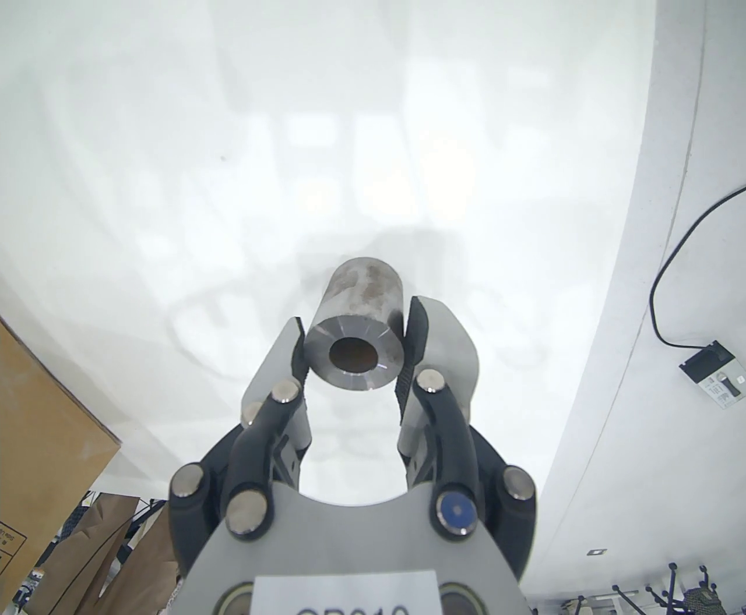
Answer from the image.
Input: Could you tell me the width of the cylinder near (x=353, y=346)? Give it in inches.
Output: 1.3 in
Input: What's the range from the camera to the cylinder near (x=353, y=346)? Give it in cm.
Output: 10.6 cm
